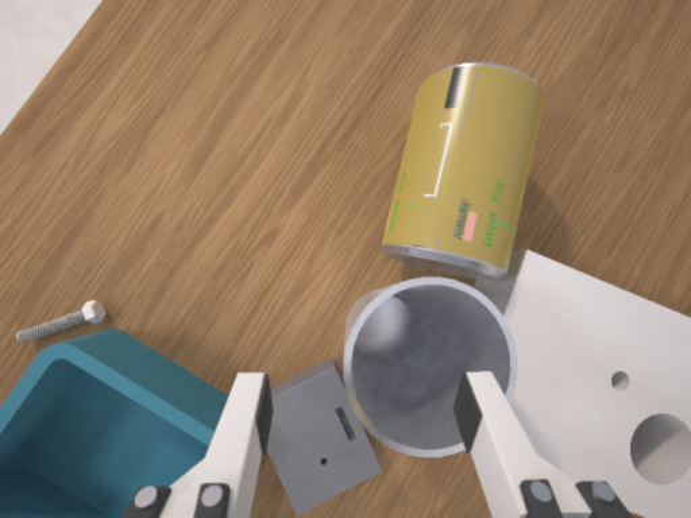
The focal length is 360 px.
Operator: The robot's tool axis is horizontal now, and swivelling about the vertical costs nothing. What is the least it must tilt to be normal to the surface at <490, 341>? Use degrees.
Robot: 6 degrees
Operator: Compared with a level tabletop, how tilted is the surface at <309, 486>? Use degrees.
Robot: 0 degrees
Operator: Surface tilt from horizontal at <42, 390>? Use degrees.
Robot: 90 degrees
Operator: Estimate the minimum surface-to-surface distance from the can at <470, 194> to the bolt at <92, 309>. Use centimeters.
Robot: 18.2 cm
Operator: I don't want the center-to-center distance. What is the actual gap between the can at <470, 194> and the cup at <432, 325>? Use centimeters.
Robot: 1.4 cm
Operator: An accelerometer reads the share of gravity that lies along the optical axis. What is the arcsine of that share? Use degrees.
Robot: 85 degrees
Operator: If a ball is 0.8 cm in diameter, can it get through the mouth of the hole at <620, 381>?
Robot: Yep
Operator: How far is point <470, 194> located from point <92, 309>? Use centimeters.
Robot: 23.2 cm
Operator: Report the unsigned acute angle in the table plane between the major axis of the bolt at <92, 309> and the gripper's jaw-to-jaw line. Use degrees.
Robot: 20 degrees
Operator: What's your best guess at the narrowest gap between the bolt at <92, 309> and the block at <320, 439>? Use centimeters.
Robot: 10.8 cm
